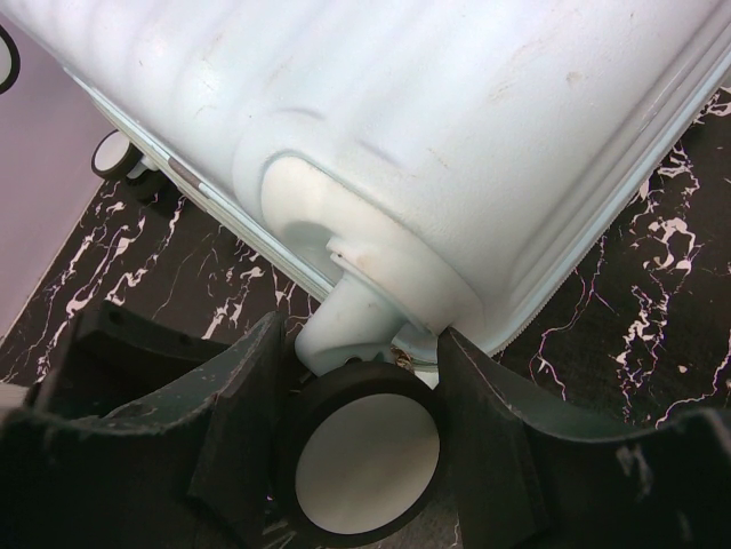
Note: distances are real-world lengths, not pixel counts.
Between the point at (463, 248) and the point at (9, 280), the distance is 22 in.
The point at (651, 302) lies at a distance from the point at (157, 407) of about 13 in.
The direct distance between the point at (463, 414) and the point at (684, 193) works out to 13 in.
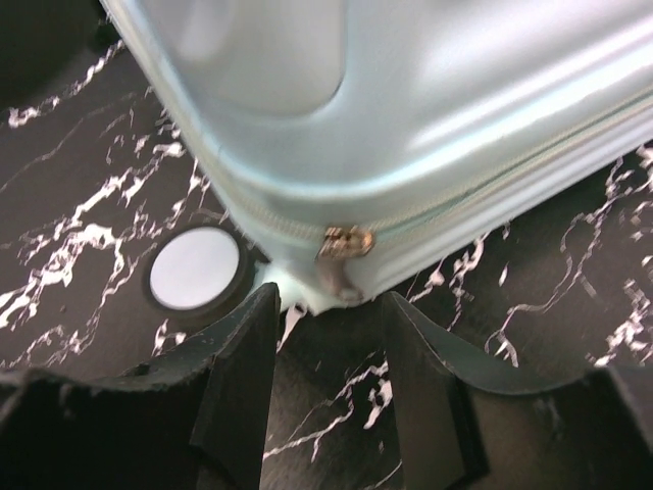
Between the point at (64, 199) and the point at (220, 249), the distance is 6 in.
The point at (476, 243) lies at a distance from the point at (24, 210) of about 12 in.
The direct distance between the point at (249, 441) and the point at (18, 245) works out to 10 in.
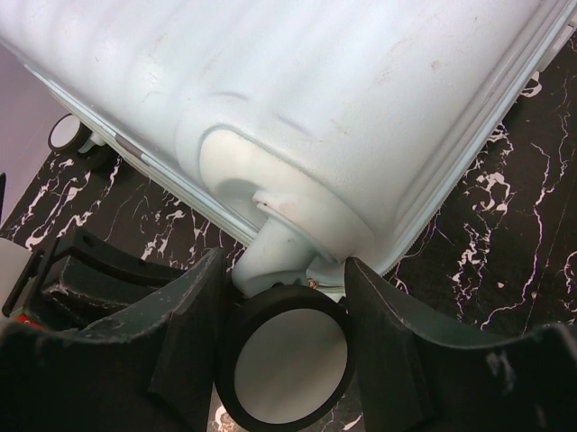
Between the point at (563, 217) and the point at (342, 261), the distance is 12 in.
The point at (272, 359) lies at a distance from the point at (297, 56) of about 5 in.
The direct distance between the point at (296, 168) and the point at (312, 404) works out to 4 in.
